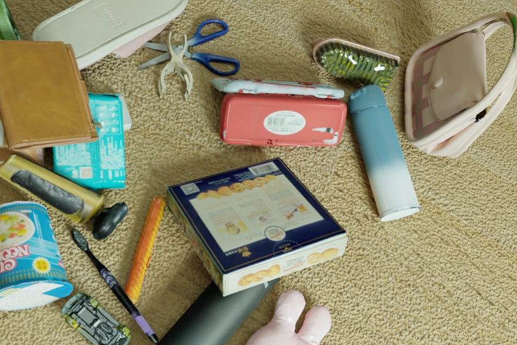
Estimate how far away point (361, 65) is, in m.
0.891
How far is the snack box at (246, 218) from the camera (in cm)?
73.9
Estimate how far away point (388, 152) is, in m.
0.846
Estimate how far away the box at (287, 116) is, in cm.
85.5
